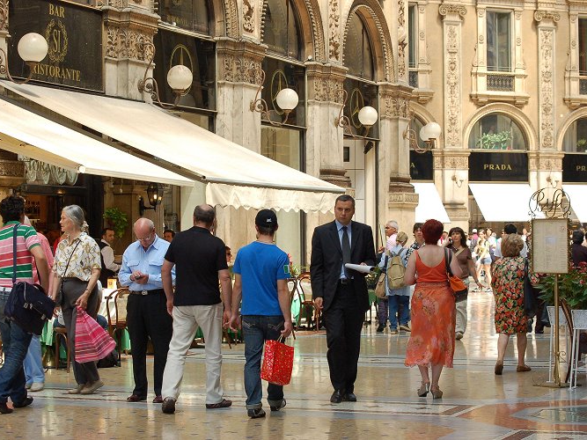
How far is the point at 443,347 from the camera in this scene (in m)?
10.9

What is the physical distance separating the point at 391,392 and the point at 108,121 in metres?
6.31

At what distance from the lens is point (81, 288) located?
36.4ft

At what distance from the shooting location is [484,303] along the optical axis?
86.8 ft

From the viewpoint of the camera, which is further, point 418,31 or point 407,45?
point 418,31

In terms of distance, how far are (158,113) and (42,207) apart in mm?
2296

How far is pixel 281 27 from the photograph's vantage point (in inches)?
925

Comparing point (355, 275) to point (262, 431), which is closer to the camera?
point (262, 431)

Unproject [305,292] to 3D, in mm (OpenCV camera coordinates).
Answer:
(194, 1144, 19218)

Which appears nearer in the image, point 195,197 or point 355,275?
point 355,275

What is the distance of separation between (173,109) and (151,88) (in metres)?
1.20

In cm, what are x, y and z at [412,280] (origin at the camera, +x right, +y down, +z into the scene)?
(109, 55, 1116)

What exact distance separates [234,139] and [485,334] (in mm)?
5867

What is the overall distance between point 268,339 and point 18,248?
2.27m

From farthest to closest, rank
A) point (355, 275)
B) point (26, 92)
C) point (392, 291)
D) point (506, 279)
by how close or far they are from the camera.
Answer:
1. point (392, 291)
2. point (26, 92)
3. point (506, 279)
4. point (355, 275)

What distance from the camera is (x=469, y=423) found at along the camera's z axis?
9.26m

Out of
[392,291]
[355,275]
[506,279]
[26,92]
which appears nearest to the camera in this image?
[355,275]

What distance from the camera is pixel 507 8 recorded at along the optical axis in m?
42.1

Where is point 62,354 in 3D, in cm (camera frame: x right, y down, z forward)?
(-260, 151, 1376)

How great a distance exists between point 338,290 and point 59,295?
255 cm

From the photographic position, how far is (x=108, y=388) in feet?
38.1

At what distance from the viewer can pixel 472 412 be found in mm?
9918

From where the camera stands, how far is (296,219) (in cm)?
2442
